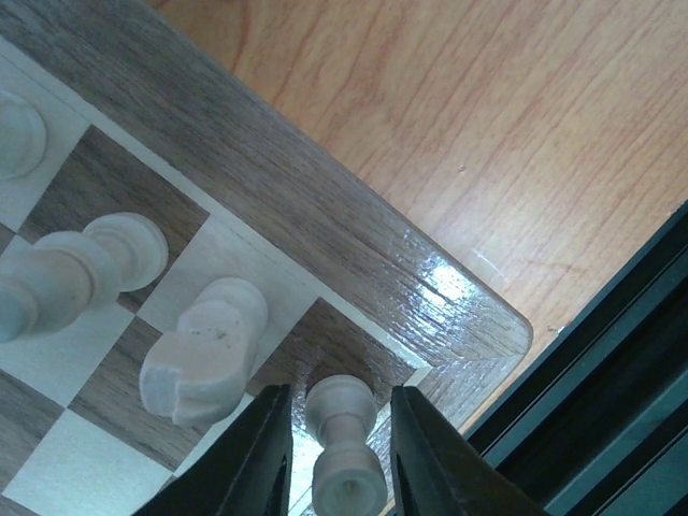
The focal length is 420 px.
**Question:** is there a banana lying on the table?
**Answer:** no, there isn't

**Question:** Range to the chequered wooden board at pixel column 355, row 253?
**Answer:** approximately 0.097 metres

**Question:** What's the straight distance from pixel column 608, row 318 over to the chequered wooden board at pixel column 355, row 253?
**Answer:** approximately 0.114 metres

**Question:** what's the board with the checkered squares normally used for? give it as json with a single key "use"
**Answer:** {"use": "playing chess"}

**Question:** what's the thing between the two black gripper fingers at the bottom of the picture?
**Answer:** it's a white chess piece that looks like a rook.

